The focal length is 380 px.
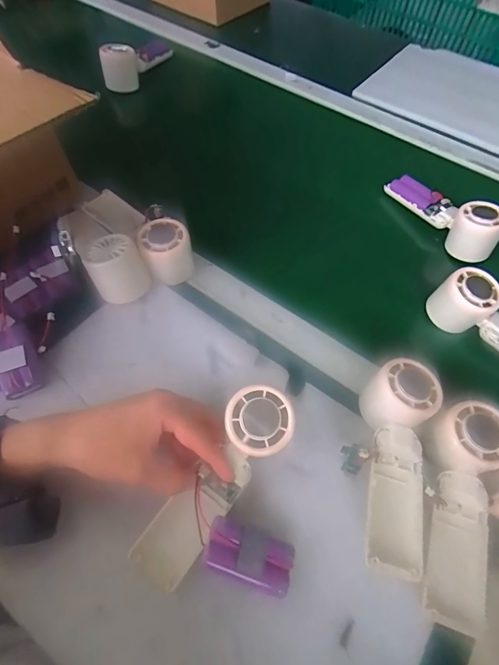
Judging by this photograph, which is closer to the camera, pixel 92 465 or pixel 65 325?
pixel 92 465

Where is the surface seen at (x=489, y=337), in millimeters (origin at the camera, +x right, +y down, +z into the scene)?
(255, 5, 396)

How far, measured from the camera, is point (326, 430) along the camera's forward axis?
35.3 centimetres

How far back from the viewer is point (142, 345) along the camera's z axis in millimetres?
388

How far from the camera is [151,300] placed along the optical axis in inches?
16.21

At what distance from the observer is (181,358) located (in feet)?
1.255

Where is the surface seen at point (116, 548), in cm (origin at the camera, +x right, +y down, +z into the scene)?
(-10.2, 16.5, 29.3)

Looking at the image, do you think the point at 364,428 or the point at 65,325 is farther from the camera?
the point at 65,325

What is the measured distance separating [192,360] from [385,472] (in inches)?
8.02

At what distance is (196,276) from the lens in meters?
0.447

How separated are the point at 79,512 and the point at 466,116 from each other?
2.596 feet

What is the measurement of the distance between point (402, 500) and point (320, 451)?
7.6cm

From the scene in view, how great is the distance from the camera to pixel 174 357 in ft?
1.256

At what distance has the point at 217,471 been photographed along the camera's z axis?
0.977 feet

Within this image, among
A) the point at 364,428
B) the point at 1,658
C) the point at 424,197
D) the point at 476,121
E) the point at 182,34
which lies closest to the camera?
the point at 1,658

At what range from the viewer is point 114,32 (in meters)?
0.879

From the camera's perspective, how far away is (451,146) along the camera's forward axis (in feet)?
1.921

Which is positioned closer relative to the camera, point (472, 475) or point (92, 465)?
point (92, 465)

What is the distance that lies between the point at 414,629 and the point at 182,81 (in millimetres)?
888

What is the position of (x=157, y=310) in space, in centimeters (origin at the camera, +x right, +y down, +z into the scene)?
(-9.9, -2.4, 40.5)

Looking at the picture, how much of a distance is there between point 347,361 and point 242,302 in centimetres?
13.5

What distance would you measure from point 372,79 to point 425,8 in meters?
0.651

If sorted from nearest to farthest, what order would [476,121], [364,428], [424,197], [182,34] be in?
1. [364,428]
2. [424,197]
3. [476,121]
4. [182,34]
